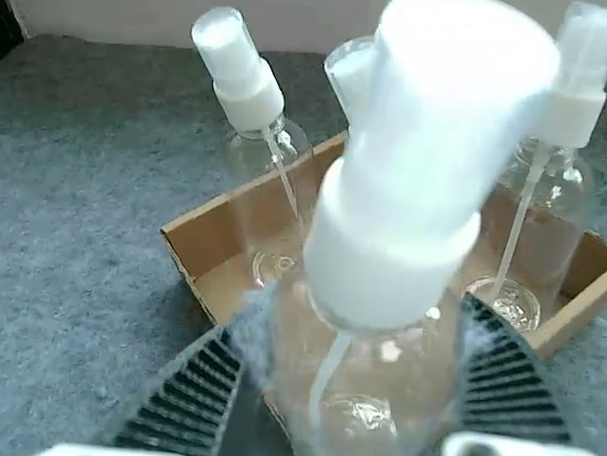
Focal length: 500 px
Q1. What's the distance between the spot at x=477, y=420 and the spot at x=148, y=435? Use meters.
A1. 0.056m.

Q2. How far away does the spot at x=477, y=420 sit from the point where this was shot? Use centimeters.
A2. 8.5cm.

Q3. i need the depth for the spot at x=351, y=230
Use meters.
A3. 0.072m.

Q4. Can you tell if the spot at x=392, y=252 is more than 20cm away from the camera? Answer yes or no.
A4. No.

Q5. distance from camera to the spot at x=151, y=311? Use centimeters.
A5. 27.9cm.

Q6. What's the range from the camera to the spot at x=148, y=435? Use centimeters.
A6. 8.5cm.

